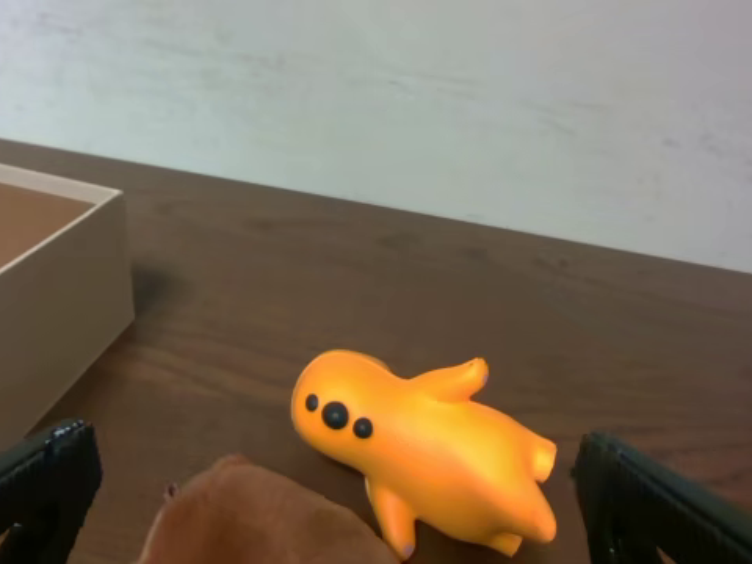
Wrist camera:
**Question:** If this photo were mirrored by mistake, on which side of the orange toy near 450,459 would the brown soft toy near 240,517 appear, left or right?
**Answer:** right

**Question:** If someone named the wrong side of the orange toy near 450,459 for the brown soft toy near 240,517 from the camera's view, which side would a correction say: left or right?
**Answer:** left

